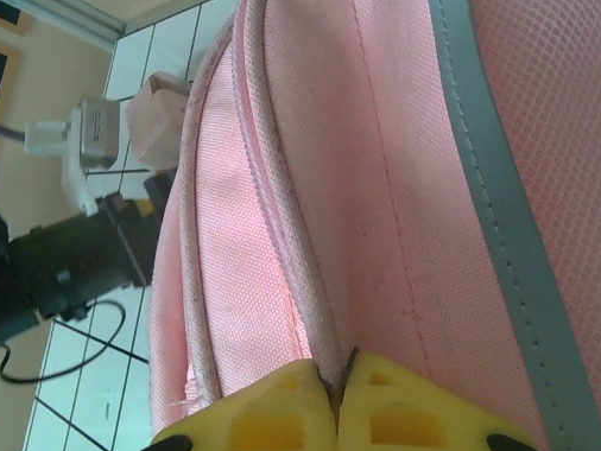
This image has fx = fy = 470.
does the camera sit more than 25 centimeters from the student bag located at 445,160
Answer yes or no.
No
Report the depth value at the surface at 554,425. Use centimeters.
Approximately 9.7 centimeters
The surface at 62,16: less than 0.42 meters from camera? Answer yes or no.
No
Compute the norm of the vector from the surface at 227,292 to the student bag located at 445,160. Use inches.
Approximately 2.6 inches
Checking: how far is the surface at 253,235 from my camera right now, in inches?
Approximately 4.9 inches
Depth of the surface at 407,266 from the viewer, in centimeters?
Approximately 11.7 centimeters
